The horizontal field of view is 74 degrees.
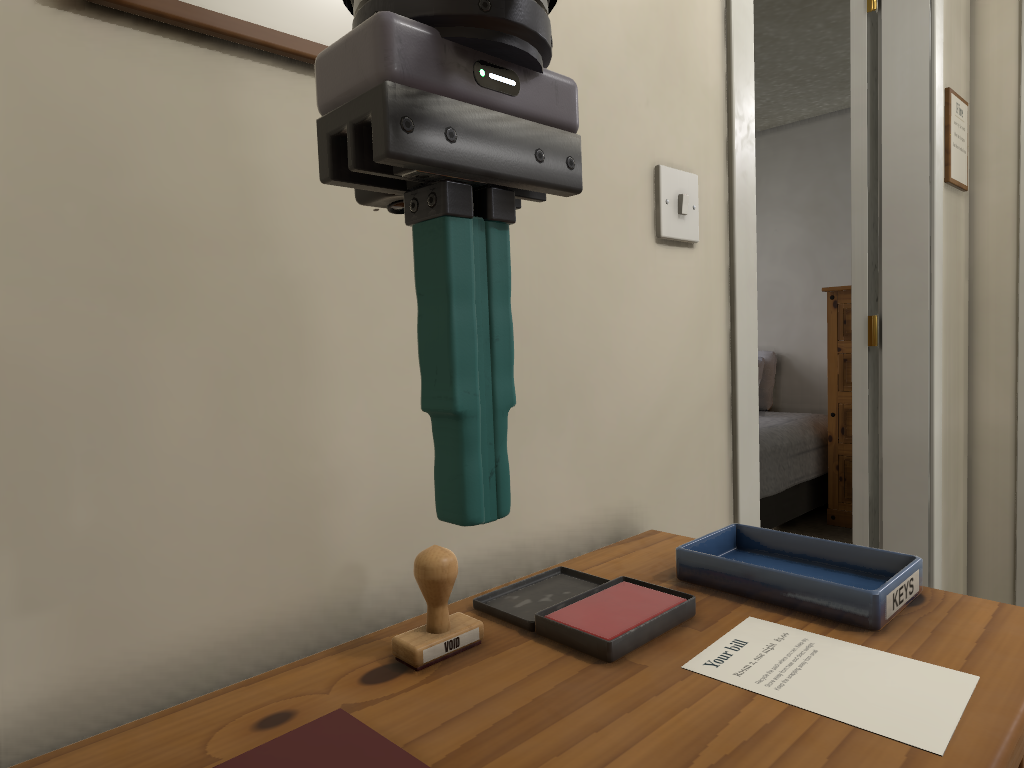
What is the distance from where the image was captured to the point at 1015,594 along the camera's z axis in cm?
176.7

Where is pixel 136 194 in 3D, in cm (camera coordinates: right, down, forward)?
(-23.4, -11.8, 41.9)

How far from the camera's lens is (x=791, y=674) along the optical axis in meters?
0.430

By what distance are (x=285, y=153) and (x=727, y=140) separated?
649mm

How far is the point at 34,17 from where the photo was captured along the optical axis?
0.382 metres

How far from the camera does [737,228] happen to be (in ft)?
3.008

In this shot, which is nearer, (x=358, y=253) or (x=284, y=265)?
(x=284, y=265)

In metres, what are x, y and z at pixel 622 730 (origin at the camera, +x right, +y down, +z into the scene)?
(0.062, 0.194, 0.376)

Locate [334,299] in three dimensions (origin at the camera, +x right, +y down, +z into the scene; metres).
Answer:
(-0.136, -0.065, 0.514)

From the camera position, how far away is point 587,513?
72.7cm

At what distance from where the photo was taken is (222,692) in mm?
434

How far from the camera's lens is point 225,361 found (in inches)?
18.06

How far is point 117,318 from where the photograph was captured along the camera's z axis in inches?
16.27

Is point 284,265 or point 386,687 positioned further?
point 284,265

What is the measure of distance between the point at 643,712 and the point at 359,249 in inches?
15.01

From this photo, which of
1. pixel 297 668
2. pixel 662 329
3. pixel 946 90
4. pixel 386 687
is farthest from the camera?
pixel 946 90

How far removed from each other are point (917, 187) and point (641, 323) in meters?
1.172

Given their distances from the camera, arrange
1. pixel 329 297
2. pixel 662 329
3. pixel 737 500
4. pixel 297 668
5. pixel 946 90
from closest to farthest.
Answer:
pixel 297 668 < pixel 329 297 < pixel 662 329 < pixel 737 500 < pixel 946 90

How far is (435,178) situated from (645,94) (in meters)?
0.665

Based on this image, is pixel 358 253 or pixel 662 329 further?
pixel 662 329

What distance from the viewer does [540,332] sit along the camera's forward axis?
67.1 centimetres

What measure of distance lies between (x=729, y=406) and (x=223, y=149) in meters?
0.715

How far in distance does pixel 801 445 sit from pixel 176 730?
11.908 ft
